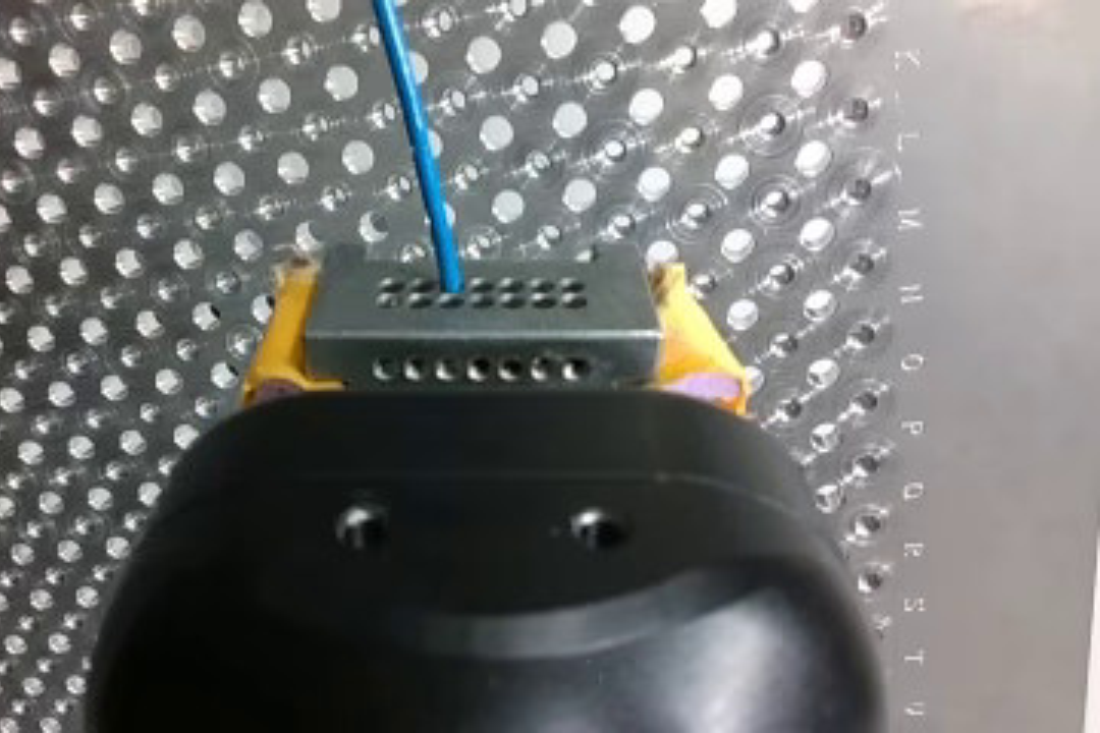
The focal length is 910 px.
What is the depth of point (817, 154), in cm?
23.7
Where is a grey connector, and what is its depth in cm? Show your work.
Position in the image: (484, 313)
Endpoints: (307, 317), (655, 317)
Size in the image = 655 − 307 = 348 px
Real size ≈ 4.7 cm
Distance = focal length × real size ÷ size in the image = 910 × 4.7 ÷ 348 = 12.3 cm
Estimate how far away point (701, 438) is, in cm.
8.5
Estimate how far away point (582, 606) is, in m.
0.07
